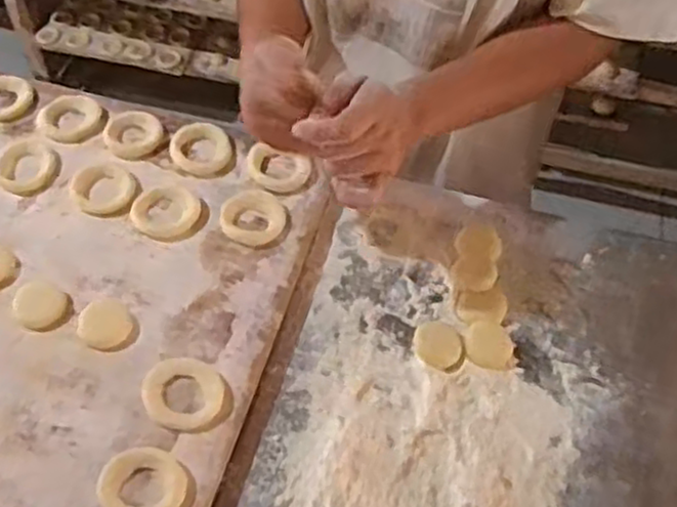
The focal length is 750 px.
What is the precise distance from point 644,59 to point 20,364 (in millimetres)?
1436

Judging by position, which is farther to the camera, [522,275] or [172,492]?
[522,275]

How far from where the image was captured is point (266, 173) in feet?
2.57

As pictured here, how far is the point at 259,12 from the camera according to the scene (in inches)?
29.94

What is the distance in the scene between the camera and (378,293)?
29.08 inches

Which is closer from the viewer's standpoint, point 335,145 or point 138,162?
point 335,145

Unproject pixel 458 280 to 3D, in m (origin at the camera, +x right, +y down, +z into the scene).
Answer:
(0.113, 0.027, 0.737)

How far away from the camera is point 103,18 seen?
2005 mm

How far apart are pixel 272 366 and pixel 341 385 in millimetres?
64

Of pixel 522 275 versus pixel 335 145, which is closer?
pixel 335 145

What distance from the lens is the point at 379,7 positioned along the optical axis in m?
0.78

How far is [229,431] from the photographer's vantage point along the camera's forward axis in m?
0.62

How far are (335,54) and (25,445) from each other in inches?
20.24

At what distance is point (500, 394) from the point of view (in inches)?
26.50

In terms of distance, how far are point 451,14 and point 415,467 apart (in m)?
0.41

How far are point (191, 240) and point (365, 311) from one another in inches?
7.24

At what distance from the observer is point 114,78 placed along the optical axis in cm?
208.6

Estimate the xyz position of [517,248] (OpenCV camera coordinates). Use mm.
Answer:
(172, -3, 753)

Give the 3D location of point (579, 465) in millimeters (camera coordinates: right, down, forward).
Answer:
(200, 180, 646)

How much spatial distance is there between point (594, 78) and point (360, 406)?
124.6 centimetres

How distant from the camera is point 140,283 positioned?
69.7 cm
